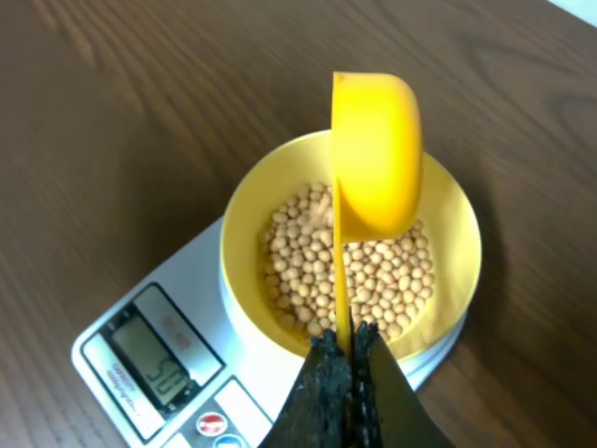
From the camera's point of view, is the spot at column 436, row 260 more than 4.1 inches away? Yes.
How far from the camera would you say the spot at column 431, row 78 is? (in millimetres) 340 millimetres.
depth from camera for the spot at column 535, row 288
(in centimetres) 25.8 centimetres.
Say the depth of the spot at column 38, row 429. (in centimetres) 24.5 centimetres.
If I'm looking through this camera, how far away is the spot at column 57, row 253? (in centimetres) 29.0 centimetres.
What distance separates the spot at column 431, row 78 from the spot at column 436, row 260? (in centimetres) 18.9 centimetres.
